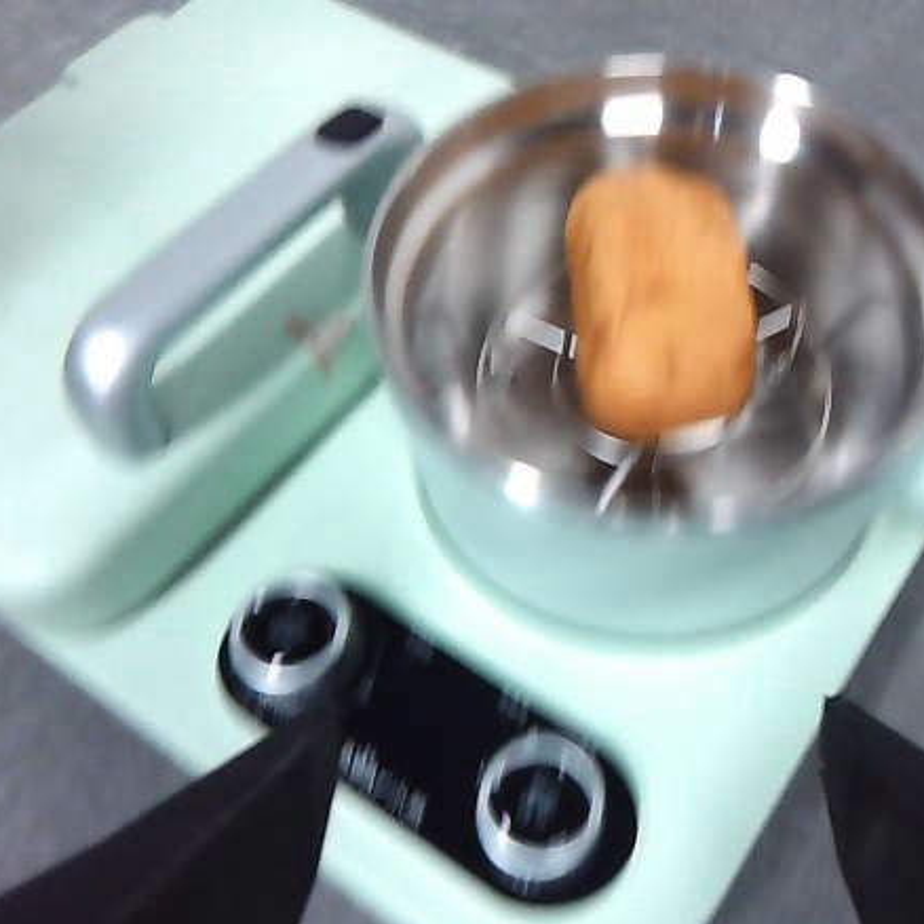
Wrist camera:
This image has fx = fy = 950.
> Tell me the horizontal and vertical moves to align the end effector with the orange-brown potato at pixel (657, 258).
2.0 centimetres right, 4.2 centimetres up
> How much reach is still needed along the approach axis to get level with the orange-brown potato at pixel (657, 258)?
15.3 centimetres
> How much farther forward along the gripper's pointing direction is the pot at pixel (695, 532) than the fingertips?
9.5 centimetres
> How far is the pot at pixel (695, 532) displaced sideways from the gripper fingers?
2.6 centimetres right
